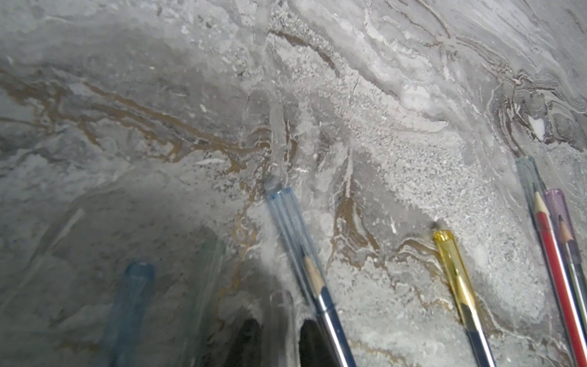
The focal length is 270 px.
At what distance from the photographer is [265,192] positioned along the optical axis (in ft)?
0.350

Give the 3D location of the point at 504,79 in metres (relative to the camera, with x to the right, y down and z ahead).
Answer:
(0.154, -0.071, 0.206)

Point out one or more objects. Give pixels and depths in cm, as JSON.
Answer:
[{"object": "yellow cover", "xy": [454, 269], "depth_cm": 13.8}, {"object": "greenish cover", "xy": [528, 177], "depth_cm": 19.2}, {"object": "loose blue cover", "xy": [133, 312], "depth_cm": 8.1}, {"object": "purple cover", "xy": [557, 211], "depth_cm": 19.1}]

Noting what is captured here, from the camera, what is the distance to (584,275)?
7.33 inches

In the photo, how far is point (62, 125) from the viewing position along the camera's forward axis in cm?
8.1

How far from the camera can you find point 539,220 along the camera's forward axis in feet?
0.604

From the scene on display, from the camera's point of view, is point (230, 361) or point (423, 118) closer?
point (230, 361)

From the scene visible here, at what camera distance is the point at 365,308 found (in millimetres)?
118

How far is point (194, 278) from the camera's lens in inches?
3.54

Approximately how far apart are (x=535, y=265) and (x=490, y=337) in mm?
64

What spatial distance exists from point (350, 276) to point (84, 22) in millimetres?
132

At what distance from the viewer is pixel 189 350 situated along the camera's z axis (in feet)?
0.280

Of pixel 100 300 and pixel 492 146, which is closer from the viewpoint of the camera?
pixel 100 300

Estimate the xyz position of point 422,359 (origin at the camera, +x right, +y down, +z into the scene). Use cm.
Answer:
(5.8, 7.5, 12.6)

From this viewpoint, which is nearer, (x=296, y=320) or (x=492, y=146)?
(x=296, y=320)

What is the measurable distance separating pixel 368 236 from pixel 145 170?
0.095 m

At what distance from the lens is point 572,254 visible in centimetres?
18.7

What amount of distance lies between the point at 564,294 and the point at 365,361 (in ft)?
0.511
